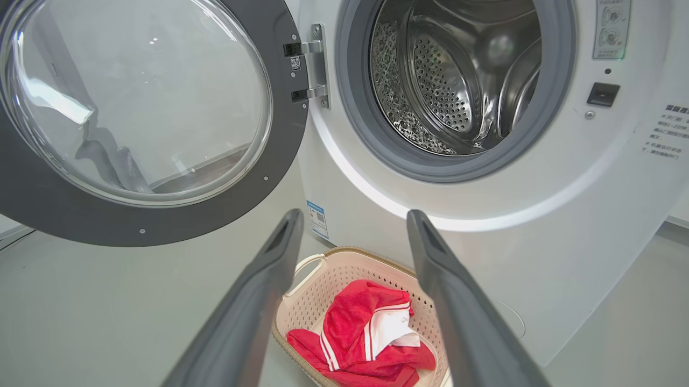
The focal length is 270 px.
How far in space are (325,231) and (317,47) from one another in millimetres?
404

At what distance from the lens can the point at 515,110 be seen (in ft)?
1.756

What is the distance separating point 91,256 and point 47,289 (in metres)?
0.121

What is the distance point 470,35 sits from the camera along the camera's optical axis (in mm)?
523

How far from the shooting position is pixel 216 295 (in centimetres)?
59.1

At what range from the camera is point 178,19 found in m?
0.283

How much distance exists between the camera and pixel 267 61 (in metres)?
0.375

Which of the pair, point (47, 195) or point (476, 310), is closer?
point (476, 310)

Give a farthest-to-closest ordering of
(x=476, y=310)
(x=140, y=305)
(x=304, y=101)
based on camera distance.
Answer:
1. (x=140, y=305)
2. (x=304, y=101)
3. (x=476, y=310)

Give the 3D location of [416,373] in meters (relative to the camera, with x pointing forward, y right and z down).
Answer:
(0.417, 0.122, 0.288)

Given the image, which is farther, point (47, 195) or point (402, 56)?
point (402, 56)

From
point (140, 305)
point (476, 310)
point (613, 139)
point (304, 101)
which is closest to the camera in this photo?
point (476, 310)

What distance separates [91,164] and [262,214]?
55.7 centimetres

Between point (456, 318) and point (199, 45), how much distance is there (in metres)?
0.373

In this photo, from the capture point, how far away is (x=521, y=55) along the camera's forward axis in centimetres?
48.4

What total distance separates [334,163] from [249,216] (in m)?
0.426

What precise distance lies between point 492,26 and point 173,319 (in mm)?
874

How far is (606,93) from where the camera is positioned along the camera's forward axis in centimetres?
23.3

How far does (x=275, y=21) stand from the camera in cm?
36.2

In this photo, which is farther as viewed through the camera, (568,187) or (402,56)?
(402,56)

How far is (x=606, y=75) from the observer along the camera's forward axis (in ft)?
0.747

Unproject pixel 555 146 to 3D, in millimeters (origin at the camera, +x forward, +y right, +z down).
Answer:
(281, 236, -53)

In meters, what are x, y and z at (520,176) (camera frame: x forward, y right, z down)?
(0.319, 0.221, -0.022)
